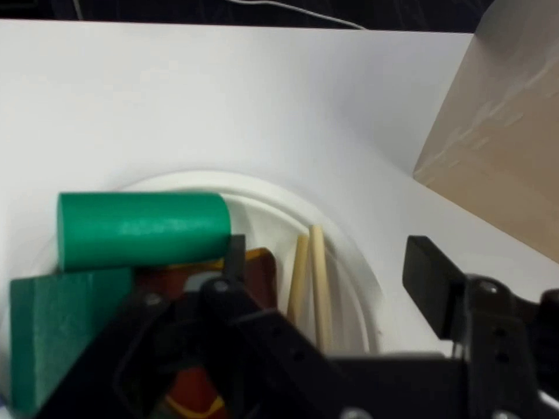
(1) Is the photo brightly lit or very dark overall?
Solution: Brightly lit
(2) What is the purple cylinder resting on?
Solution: The cylinder is green, not purple; it's on a white plate
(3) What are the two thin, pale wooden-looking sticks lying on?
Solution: A round white plate
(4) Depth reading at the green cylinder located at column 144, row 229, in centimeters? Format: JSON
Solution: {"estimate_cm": 14.8}
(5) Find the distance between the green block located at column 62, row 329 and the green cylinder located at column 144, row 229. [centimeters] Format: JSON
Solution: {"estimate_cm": 4.1}
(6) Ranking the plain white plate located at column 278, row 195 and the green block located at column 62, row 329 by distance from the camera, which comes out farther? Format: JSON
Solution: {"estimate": "plain white plate"}
